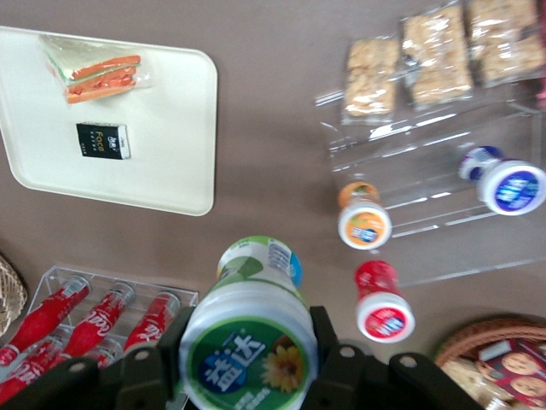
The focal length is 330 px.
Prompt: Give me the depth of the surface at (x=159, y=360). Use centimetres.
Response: 10.3

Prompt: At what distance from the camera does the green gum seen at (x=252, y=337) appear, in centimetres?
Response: 12.1

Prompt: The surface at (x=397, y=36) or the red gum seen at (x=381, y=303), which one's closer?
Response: red gum seen at (x=381, y=303)

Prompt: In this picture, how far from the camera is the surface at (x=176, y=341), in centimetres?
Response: 11.7

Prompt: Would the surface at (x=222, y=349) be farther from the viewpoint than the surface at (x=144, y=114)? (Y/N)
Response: N

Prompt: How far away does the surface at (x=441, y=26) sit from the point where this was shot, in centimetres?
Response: 39.5

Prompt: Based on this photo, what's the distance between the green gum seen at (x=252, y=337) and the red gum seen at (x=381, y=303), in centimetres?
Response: 24.7

